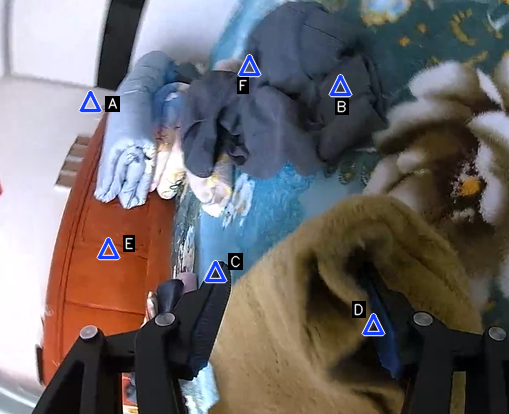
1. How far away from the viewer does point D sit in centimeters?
8.2
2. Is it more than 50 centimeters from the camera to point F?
No.
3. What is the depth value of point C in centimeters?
10.7
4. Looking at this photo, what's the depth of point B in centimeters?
19.8
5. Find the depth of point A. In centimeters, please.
162.4
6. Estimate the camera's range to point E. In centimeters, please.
107.8
